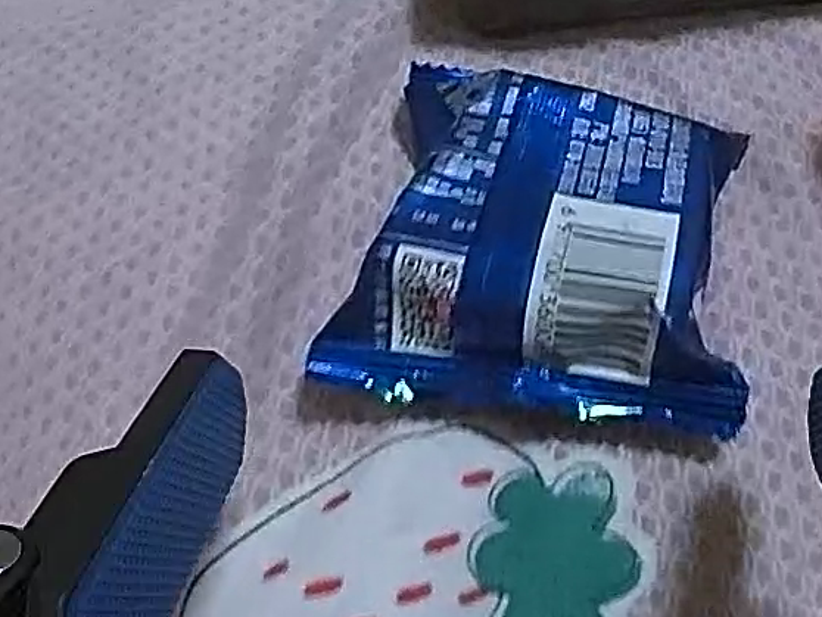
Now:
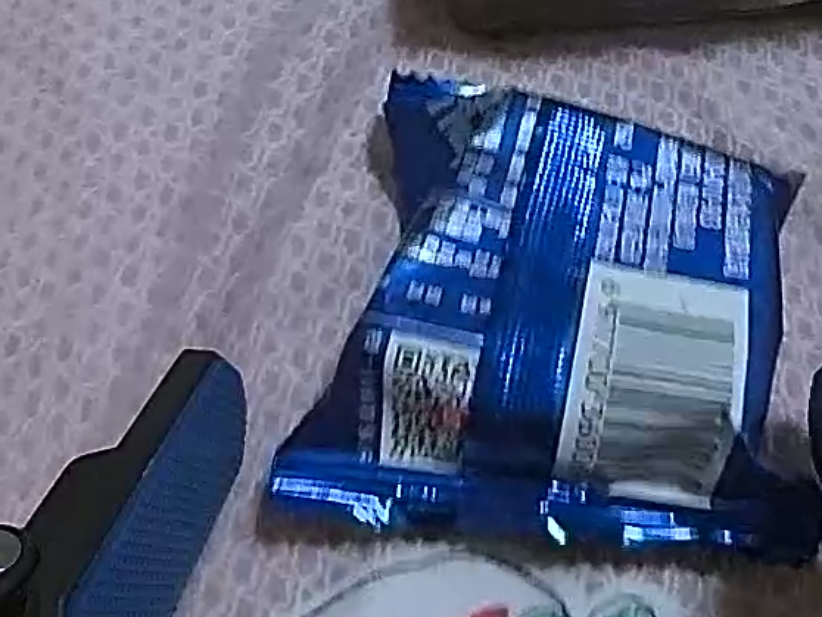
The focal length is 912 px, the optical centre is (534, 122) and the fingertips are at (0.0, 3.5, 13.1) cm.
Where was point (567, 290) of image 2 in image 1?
[534, 214]
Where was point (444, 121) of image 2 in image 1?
[449, 97]
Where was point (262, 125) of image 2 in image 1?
[304, 101]
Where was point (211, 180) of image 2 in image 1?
[266, 146]
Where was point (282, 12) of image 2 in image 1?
[323, 19]
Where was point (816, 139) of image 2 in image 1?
[764, 106]
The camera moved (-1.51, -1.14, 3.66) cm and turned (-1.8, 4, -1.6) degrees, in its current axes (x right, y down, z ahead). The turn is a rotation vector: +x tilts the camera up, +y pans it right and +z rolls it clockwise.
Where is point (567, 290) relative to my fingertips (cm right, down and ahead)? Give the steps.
Match in image 1: (534, 214)
Lens distortion: small
With the camera's turn undone = (534, 214) rotated by (1.8, -4, 1.6) degrees = (468, 184)
Parallax in y = 184 - 290 = -106 px
Pixels from centre = 184 - 122 = 62 px
Depth = (focal length × move down - pixels from centre × move ahead) / parallax = (912 × (-1.14) - 62 × 3.66) / (-106) = (-1039.68 - 226.92) / (-106) = -1266.6 / (-106) = 11.9 cm
Right of the camera = (x - centre x) × depth / focal length = (567 - 534) × 11.9 / 912 = 0.4 cm
Down from the camera = (y - centre y) × depth / focal length = (290 - 122) × 11.9 / 912 = 2.2 cm
Offset = (right, down, depth) - fingertips = (0.4, 2.2, 11.9) - (0.0, 3.5, 13.1) = (0.4, -1.3, -1.2) cm
Is that point where the fingertips would close? maybe
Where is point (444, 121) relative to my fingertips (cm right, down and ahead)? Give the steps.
Match in image 1: (449, 97)
Lens distortion: small
With the camera's turn undone = (449, 97) rotated by (1.8, -4, 1.6) degrees = (385, 65)
Parallax in x = 385 - 444 = -59 px
Pixels from centre = 385 - 534 = -149 px
Depth = (focal length × move right - pixels from centre × move ahead) / parallax = (912 × (-1.51) - (-149) × 3.66) / (-59) = (-1377.12 - (-545.34)) / (-59) = -831.78 / (-59) = 14.1 cm
Right of the camera = (x - centre x) × depth / focal length = (444 - 534) × 14.1 / 912 = -1.4 cm
Down from the camera = (y - centre y) × depth / focal length = (121 - 122) × 14.1 / 912 = 0.0 cm
Offset = (right, down, depth) - fingertips = (-1.4, 0.0, 14.1) - (0.0, 3.5, 13.1) = (-1.4, -3.5, 1.0) cm
Is that point where the fingertips would close? no
